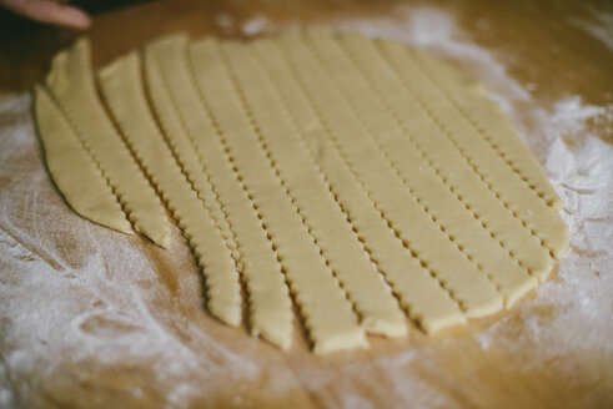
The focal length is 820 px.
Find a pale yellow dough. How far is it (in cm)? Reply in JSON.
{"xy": [313, 180], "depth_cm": 49.4}
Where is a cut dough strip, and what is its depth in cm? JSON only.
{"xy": [277, 210], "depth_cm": 47.9}
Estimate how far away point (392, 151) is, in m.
0.51
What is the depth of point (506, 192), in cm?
48.5
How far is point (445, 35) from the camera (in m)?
0.61
